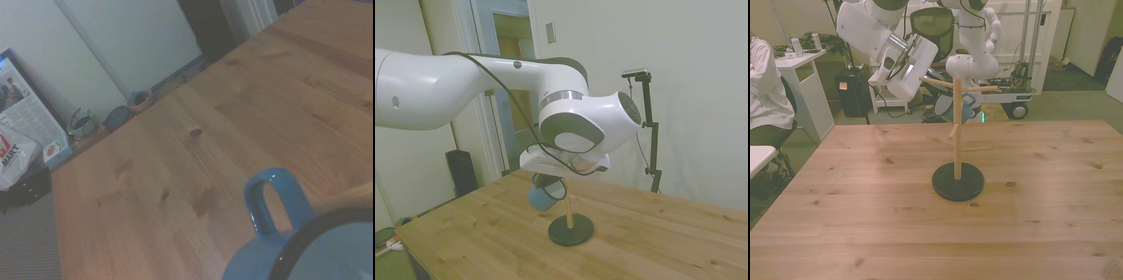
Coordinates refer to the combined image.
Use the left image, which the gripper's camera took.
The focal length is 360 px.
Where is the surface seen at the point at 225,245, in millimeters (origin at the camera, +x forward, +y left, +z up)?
(455, -50, -131)

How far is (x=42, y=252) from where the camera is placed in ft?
5.791

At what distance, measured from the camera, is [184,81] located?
2305 millimetres

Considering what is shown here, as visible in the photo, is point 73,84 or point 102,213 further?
point 73,84

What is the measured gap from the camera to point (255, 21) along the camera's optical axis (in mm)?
1807

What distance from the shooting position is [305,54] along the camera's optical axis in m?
0.669

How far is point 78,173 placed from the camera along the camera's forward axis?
0.741 meters

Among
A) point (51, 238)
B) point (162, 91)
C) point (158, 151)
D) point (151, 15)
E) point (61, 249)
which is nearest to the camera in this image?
point (61, 249)

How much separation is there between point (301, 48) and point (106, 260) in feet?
1.684

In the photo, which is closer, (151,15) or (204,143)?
(204,143)

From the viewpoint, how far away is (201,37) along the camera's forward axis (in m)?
2.114

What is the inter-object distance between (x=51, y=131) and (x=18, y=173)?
0.999 ft

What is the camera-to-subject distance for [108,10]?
6.728ft

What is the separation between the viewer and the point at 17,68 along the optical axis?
1.986m

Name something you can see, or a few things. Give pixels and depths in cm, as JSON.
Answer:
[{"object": "handle", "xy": [273, 200], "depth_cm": 46.8}]

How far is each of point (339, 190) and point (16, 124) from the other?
6.692 feet

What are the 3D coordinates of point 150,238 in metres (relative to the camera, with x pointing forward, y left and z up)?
(0.522, 0.049, -0.140)

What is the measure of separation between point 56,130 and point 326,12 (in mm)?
1833
